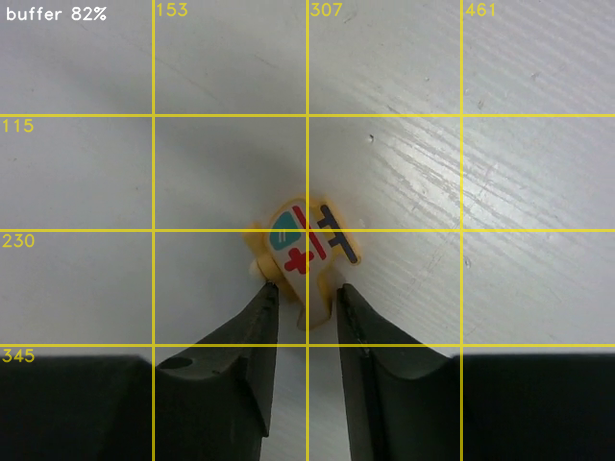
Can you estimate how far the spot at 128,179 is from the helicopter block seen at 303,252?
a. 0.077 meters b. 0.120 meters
a. 0.077 meters
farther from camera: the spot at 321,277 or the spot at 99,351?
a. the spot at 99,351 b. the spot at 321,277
a. the spot at 99,351
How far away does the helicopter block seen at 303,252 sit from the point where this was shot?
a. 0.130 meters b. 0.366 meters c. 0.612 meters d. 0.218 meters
a. 0.130 meters
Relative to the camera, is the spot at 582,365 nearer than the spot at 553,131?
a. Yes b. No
a. Yes
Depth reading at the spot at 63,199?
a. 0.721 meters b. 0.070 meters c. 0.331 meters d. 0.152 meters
d. 0.152 meters
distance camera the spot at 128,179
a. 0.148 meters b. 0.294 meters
a. 0.148 meters
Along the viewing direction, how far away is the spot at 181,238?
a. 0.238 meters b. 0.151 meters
b. 0.151 meters
